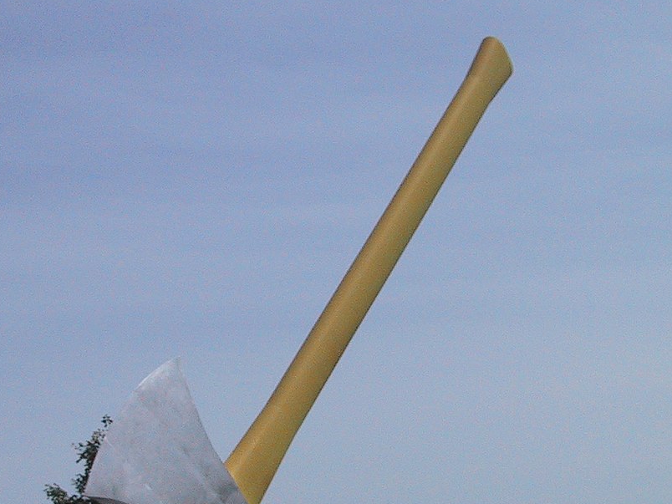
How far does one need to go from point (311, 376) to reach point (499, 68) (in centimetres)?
938

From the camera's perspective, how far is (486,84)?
28.6 meters

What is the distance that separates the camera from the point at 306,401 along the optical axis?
23.0 m

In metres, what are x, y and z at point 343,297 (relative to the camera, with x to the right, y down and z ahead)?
(0.15, 0.85, 24.38)

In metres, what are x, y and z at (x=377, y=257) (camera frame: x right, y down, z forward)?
(0.78, 0.11, 24.94)

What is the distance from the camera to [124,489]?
1933cm

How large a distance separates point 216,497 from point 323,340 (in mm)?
4303

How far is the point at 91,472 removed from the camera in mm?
19197

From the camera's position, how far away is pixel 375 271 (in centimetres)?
2483

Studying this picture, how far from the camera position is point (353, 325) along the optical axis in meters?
24.4

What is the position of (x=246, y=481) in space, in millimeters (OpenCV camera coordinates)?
(-1461, 3775, 21551)

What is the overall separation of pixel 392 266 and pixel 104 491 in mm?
8241

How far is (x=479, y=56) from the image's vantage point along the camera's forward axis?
95.4 ft

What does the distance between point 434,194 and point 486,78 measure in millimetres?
3537

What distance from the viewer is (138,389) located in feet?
65.6

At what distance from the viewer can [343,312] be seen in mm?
24199
